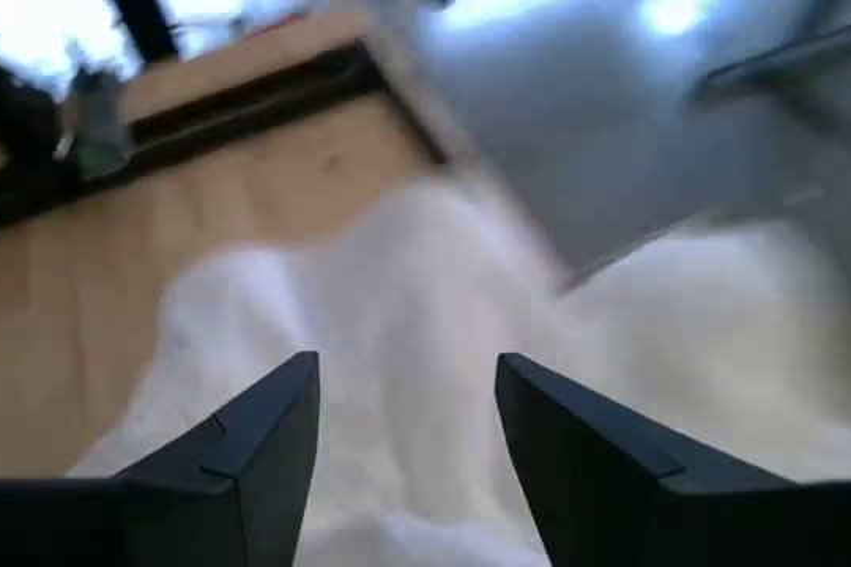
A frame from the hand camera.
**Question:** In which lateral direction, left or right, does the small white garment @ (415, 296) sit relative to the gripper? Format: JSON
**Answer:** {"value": "right"}

